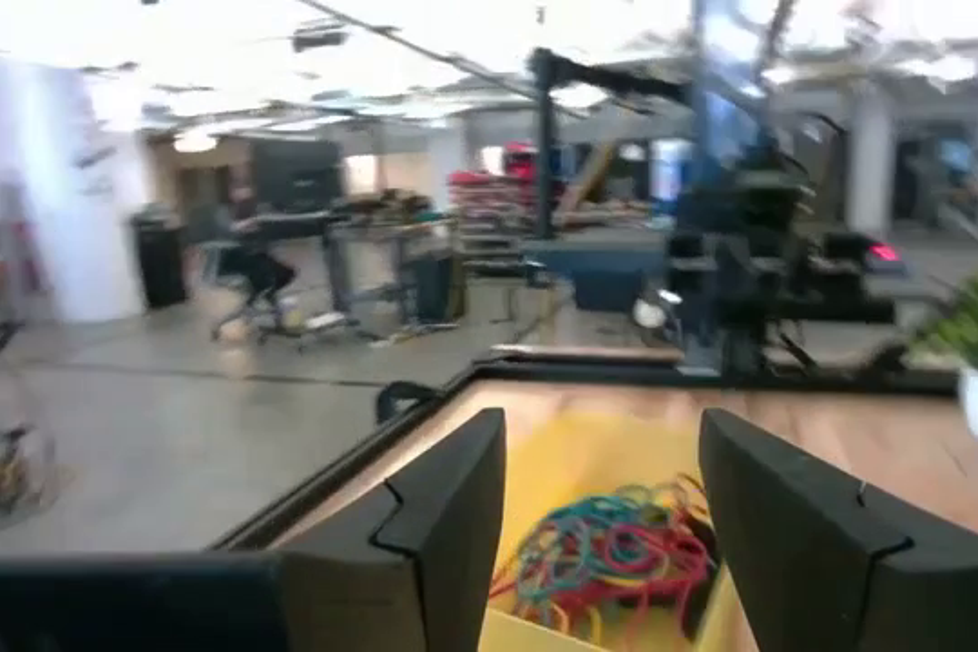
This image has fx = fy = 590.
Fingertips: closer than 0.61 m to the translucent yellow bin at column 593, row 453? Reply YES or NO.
YES.

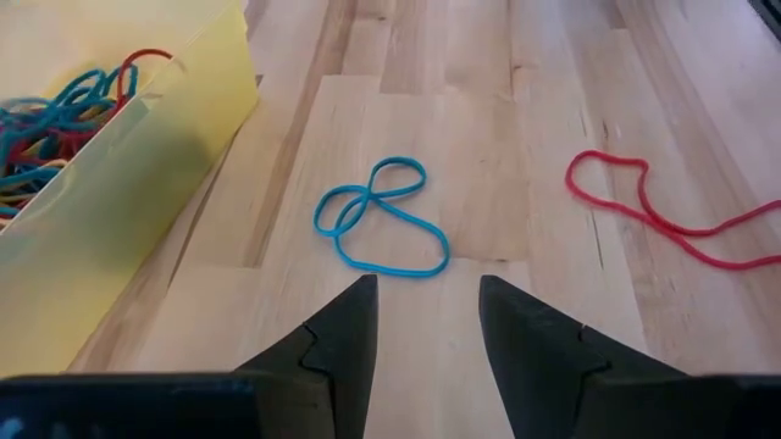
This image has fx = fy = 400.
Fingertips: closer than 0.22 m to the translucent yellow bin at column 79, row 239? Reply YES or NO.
YES.

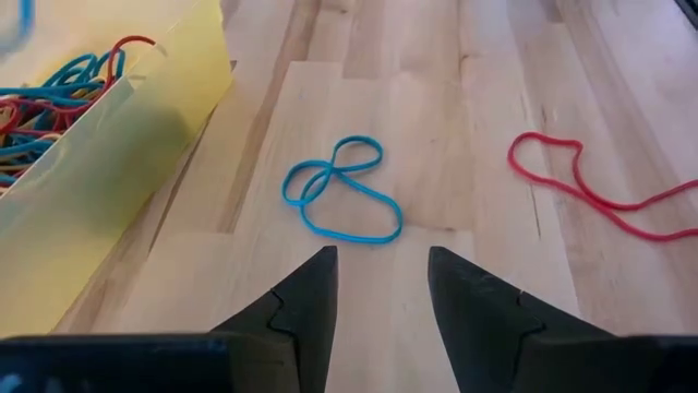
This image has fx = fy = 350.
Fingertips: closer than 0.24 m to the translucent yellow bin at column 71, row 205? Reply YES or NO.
YES.

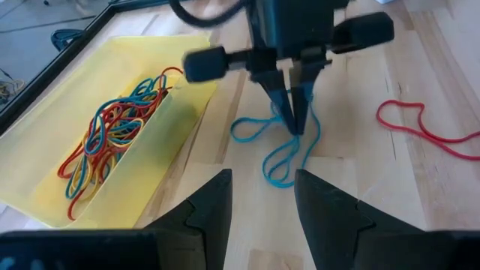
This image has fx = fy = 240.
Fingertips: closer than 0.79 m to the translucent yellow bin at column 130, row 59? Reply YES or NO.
YES.

